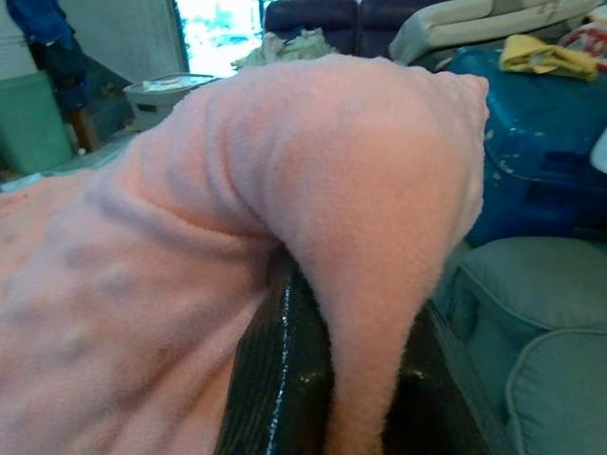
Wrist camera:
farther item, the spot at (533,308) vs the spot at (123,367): The spot at (533,308)
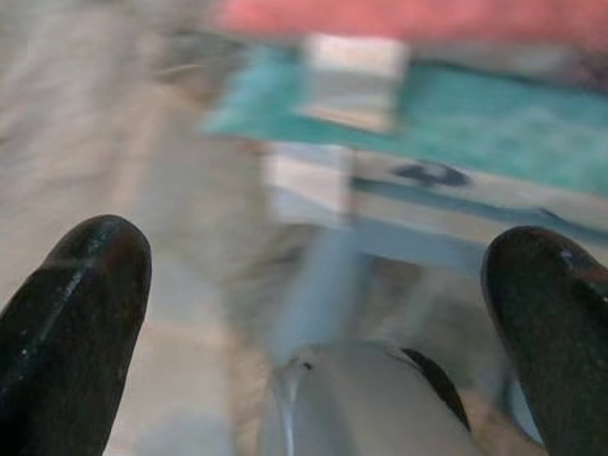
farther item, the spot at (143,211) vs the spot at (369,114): The spot at (143,211)
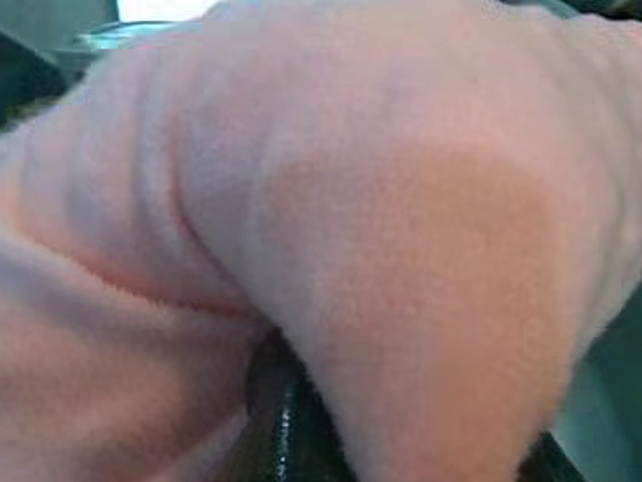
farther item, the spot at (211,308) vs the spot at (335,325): The spot at (211,308)
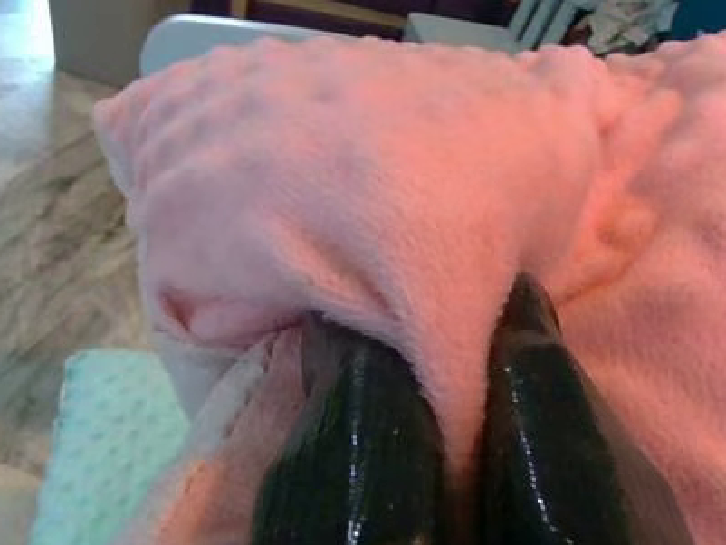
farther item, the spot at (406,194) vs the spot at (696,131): The spot at (696,131)
